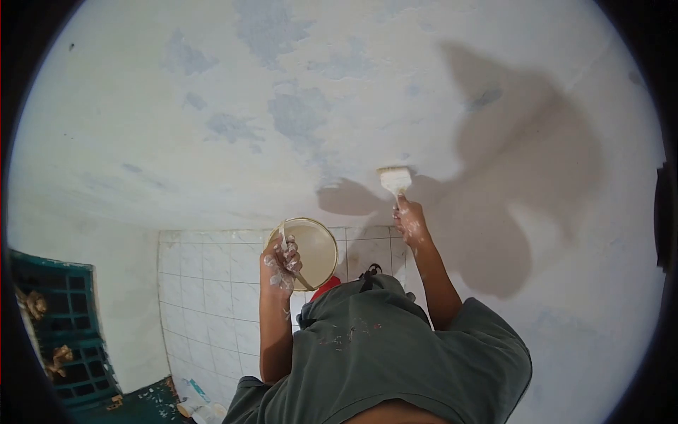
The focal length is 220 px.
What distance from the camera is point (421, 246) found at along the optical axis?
0.413 meters

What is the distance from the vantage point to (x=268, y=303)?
1.120ft

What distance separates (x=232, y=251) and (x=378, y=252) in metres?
1.128

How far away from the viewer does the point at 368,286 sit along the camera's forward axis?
18.96 inches

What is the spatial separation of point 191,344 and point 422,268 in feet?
6.979

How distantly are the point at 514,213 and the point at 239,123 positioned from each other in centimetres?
59.3

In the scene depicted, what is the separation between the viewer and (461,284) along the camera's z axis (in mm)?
573

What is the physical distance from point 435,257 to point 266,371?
40.5 centimetres

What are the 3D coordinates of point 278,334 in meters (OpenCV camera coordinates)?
(-0.113, 0.213, 0.345)

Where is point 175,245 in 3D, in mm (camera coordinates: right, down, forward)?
(-1587, 272, 1640)

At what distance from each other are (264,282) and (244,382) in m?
0.187

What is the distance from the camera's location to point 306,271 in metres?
0.711

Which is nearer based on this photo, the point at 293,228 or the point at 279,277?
the point at 279,277

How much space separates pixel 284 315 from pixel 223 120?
35.8 cm

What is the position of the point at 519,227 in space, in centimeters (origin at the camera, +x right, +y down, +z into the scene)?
(40.2, 2.4, 36.4)

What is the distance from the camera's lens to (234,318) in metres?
1.465

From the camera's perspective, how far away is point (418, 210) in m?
0.449

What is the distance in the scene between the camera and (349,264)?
1479 millimetres

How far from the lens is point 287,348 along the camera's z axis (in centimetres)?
35.2
